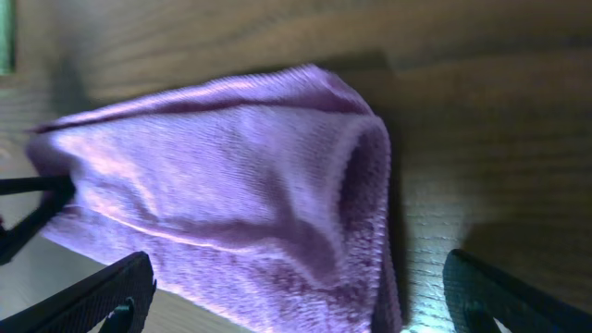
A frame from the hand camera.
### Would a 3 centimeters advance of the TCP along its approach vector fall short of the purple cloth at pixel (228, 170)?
Yes.

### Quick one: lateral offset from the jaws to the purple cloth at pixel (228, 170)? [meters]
From here, 0.031 meters to the left.

